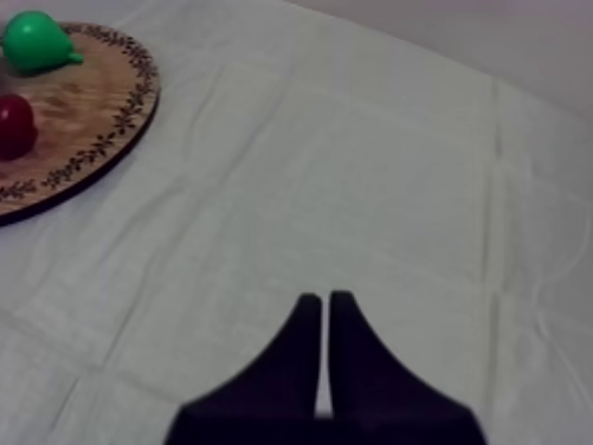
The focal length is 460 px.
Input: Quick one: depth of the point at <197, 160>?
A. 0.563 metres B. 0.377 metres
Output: B.
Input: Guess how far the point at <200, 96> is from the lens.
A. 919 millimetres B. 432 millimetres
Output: B.
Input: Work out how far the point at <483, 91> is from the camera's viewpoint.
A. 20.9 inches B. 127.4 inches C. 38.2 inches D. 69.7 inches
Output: A.
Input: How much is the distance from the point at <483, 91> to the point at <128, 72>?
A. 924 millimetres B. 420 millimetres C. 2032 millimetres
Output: B.
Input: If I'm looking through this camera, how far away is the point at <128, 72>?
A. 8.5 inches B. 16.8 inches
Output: B.
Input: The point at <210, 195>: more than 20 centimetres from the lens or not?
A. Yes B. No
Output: A.
